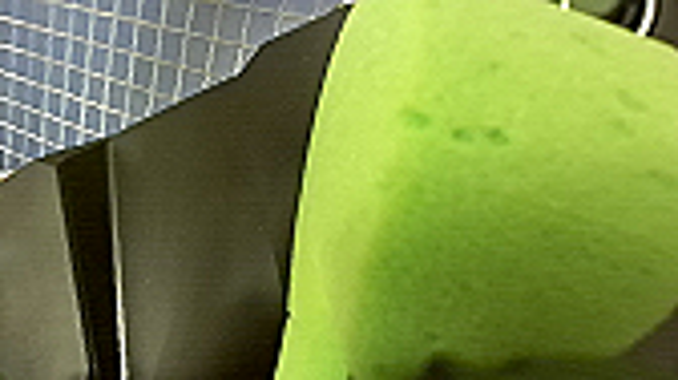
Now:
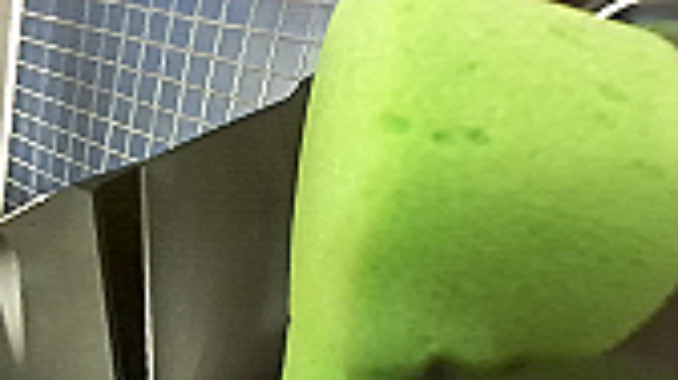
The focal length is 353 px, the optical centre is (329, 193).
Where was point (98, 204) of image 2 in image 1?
[62, 180]
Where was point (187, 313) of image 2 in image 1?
[155, 285]
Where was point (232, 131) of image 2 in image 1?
[197, 103]
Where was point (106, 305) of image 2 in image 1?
[74, 277]
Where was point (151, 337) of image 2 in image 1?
[123, 310]
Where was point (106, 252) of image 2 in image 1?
[73, 227]
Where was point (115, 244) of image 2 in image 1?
[81, 219]
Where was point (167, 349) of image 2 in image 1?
[136, 320]
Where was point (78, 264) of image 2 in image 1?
[45, 239]
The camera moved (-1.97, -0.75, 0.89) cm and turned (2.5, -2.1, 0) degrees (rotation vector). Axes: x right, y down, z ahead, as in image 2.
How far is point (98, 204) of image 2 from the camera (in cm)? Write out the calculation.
In image 1: (62, 180)
Lens distortion: small
Without the rotation = (62, 180) rotated by (-2.5, 2.1, 0) degrees = (82, 196)
Disparity in x = 82 - 98 = -16 px
Pixels from centre = 82 - 329 = -247 px
Depth = (focal length * move right - pixels from centre * move ahead) / disparity = (353 * (-1.97) - (-247) * 0.89) / (-16) = (-695.41 - (-219.83)) / (-16) = -475.58 / (-16) = 29.7 cm
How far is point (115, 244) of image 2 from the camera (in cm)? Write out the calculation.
In image 1: (81, 219)
Lens distortion: small
Without the rotation = (81, 219) rotated by (-2.5, 2.1, 0) degrees = (99, 234)
Disparity in x = 99 - 115 = -16 px
Pixels from centre = 99 - 329 = -230 px
Depth = (focal length * move right - pixels from centre * move ahead) / disparity = (353 * (-1.97) - (-230) * 0.89) / (-16) = (-695.41 - (-204.7)) / (-16) = -490.71 / (-16) = 30.7 cm
